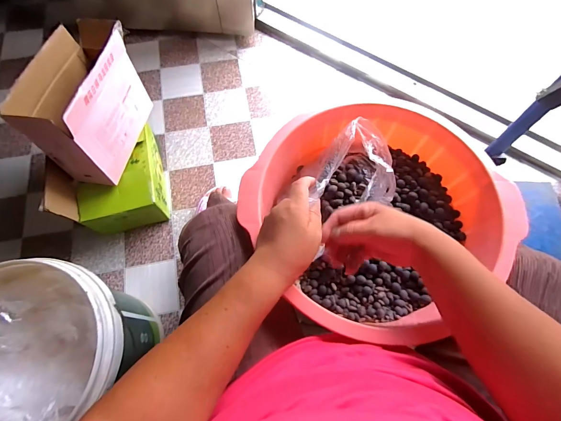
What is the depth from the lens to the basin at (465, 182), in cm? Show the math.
Edge pixels: (237, 220), (526, 220)
Physical span parallel to the image plane ≈ 45.0 cm
Span in the image = 526 - 237 = 289 px
Focal length ≈ 320 px
Depth = focal length × physical span / span in the image = 320 × 45.0 / 289 = 49.8 cm
